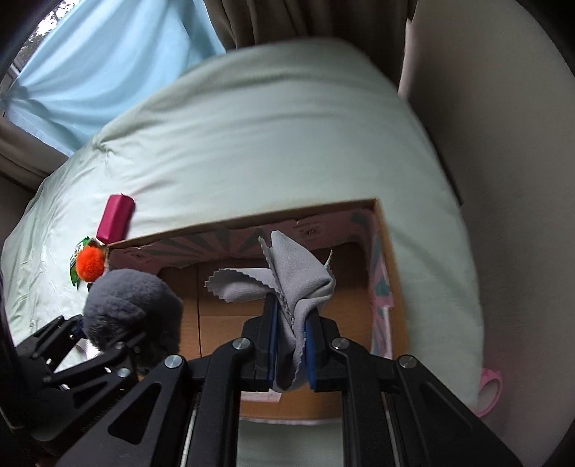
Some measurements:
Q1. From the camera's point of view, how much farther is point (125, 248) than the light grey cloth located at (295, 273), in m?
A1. around 0.094 m

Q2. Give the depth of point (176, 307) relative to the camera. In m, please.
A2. around 0.157 m

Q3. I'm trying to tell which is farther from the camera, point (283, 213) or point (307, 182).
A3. point (307, 182)

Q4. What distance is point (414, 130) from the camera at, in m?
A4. around 0.278 m

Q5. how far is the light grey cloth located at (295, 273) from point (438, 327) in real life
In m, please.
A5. around 0.209 m

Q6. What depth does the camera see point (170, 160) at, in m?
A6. around 0.362 m

